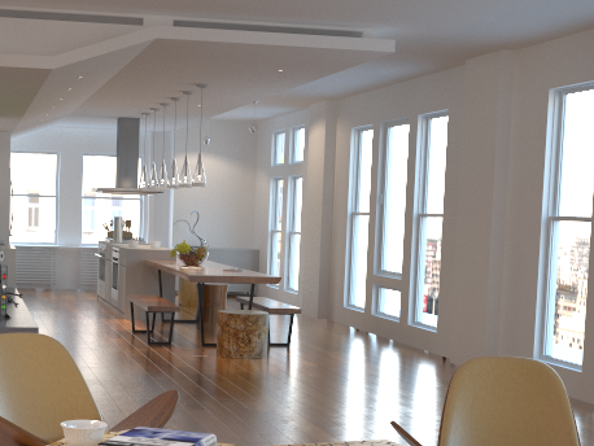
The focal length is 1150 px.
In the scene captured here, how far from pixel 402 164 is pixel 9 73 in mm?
5181

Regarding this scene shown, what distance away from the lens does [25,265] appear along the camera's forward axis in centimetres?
1777

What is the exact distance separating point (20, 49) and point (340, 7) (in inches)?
89.7

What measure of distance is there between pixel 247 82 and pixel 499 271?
3.00 metres

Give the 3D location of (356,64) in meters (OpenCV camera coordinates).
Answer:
(0.47, -1.28, 9.56)

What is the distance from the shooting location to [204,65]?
9.82 m

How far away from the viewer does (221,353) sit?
403 inches

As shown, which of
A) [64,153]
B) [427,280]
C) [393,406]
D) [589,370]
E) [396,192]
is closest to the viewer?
[393,406]

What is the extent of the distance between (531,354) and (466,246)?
4.39 feet

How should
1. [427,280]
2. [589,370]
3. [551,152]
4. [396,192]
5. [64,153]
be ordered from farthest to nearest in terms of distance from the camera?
1. [64,153]
2. [396,192]
3. [427,280]
4. [551,152]
5. [589,370]

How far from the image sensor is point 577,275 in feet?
29.3

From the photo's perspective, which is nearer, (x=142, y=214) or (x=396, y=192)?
(x=396, y=192)

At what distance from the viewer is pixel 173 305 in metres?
11.0

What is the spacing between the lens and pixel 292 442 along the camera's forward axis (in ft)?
21.3

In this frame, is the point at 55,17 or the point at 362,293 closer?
the point at 55,17

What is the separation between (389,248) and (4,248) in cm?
429

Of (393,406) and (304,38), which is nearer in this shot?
(393,406)

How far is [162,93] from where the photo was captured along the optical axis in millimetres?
12286

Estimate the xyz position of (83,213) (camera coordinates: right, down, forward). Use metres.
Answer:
(-3.39, -0.16, 18.11)

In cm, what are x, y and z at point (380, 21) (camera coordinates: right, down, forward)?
(59, -145, 857)

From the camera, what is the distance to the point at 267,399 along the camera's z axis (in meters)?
7.97

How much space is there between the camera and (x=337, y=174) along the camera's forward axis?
14.3 metres

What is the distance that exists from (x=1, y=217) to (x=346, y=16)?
8.13 metres
